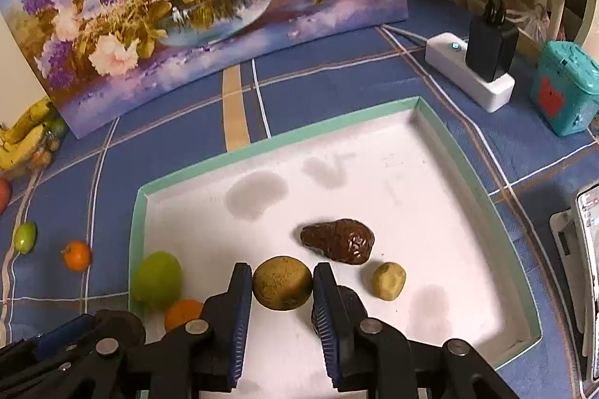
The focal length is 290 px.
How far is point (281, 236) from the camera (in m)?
0.24
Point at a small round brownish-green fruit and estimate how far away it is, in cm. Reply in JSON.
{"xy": [282, 282], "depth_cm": 11.8}
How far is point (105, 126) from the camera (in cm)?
41.7
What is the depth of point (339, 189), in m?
0.25
